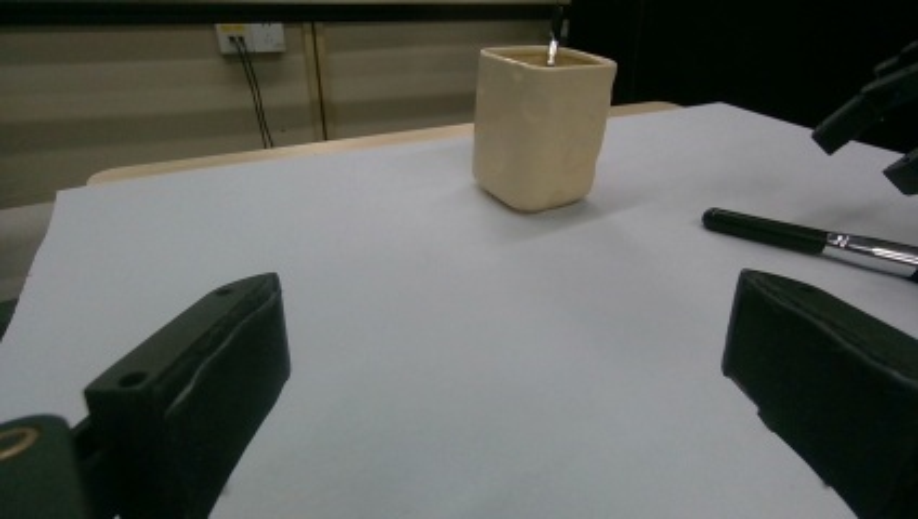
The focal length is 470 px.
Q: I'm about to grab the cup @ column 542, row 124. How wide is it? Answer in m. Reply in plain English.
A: The real width of the cup @ column 542, row 124 is roughly 0.096 m.
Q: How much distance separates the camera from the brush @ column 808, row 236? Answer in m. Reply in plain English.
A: The brush @ column 808, row 236 appears at a camera distance of 0.326 m.
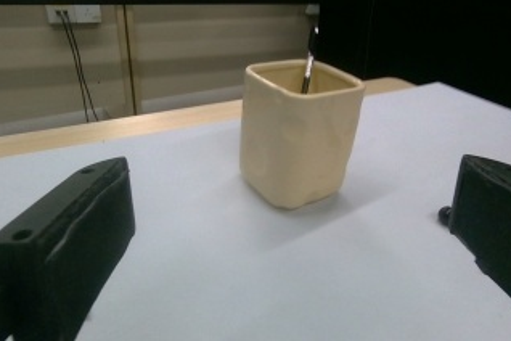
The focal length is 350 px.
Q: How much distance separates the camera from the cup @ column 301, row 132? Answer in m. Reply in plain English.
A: The cup @ column 301, row 132 appears at a camera distance of 0.258 m.
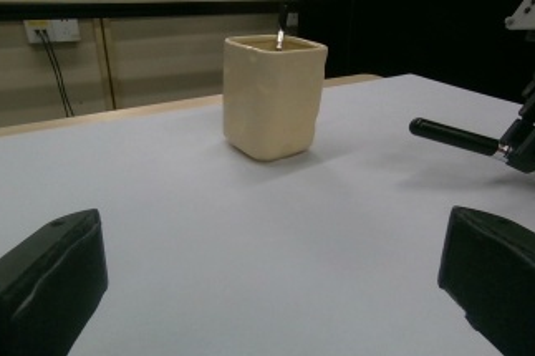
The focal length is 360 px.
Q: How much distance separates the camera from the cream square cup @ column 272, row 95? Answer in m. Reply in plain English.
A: The cream square cup @ column 272, row 95 appears at a camera distance of 0.323 m.
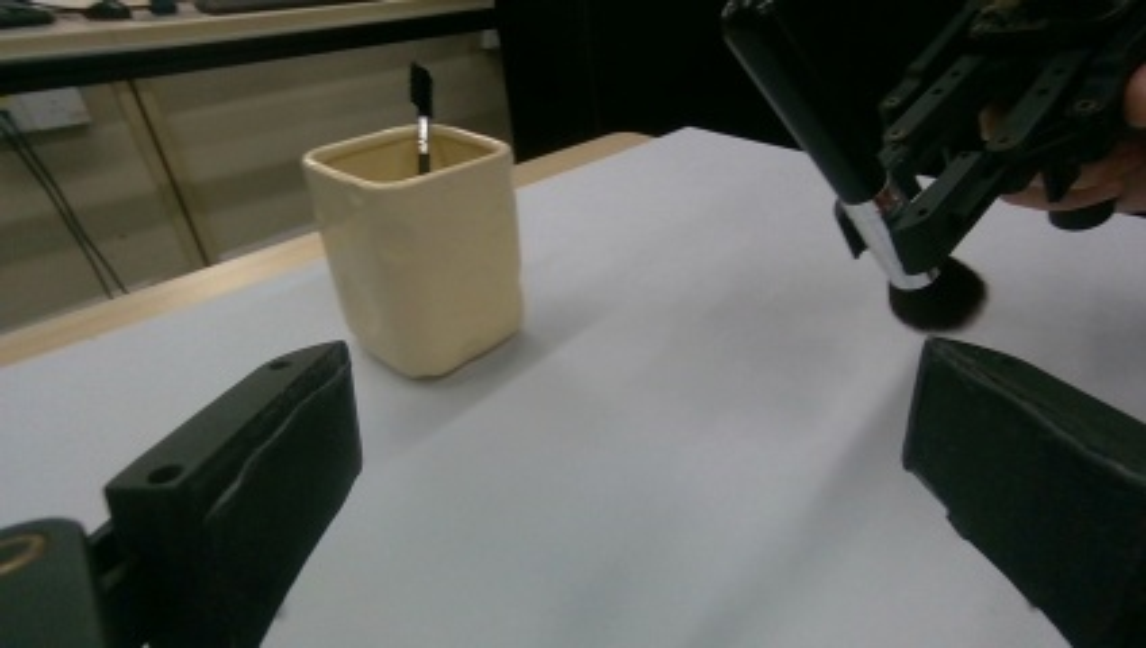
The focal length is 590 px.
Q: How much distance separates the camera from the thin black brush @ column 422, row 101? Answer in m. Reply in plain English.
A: The thin black brush @ column 422, row 101 appears at a camera distance of 0.313 m.
